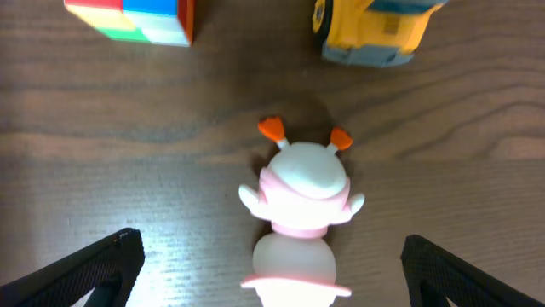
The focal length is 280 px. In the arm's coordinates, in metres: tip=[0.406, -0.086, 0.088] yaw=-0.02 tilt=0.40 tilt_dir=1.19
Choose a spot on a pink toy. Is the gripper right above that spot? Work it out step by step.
Pink toy: at (302, 192)
Spot straight below the gripper: (253, 204)
Offset right in the image ≈ 0.026 m
Offset up in the image ≈ 0.011 m
Image right, in the arm's axes = (cos(yaw), sin(yaw)) = (cos(-0.02), sin(-0.02)) = (1.000, -0.020)
Image up, in the arm's axes = (-sin(yaw), cos(yaw)) = (0.020, 1.000)
Move = offset right × image right + offset up × image up = 0.026 × (1.000, -0.020) + 0.011 × (0.020, 1.000) = (0.026, 0.010) m
Goal = tip + move = (0.406, -0.086) + (0.026, 0.010) = (0.432, -0.076) m
Length of the move = √(0.026² + 0.010²) = 0.028 m
Lined up (within 0.02 m)? 0.028 ≥ 0.02, so no
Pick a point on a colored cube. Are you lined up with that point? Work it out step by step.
Colored cube: at (137, 18)
Spot straight below the gripper: (253, 204)
Offset right in the image ≈ -0.057 m
Offset up in the image ≈ 0.097 m
Image right, in the arm's axes = (cos(yaw), sin(yaw)) = (cos(-0.02), sin(-0.02)) = (1.000, -0.020)
Image up, in the arm's axes = (-sin(yaw), cos(yaw)) = (0.020, 1.000)
Move = offset right × image right + offset up × image up = -0.057 × (1.000, -0.020) + 0.097 × (0.020, 1.000) = (-0.055, 0.098) m
Goal = tip + move = (0.406, -0.086) + (-0.055, 0.098) = (0.351, 0.012) m
Length of the move = √((-0.055)² + 0.098²) = 0.112 m
Lined up (within 0.02 m)? 0.112 ≥ 0.02, so no
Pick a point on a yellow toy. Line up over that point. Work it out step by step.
Yellow toy: at (375, 30)
Spot straight below the gripper: (253, 204)
Offset right in the image ≈ 0.064 m
Offset up in the image ≈ 0.097 m
Image right, in the arm's axes = (cos(yaw), sin(yaw)) = (cos(-0.02), sin(-0.02)) = (1.000, -0.020)
Image up, in the arm's axes = (-sin(yaw), cos(yaw)) = (0.020, 1.000)
Move = offset right × image right + offset up × image up = 0.064 × (1.000, -0.020) + 0.097 × (0.020, 1.000) = (0.066, 0.096) m
Goal = tip + move = (0.406, -0.086) + (0.066, 0.096) = (0.472, 0.010) m
Length of the move = √(0.066² + 0.096²) = 0.116 m
Lined up before the move (within 0.02 m)? 0.116 ≥ 0.02, so no
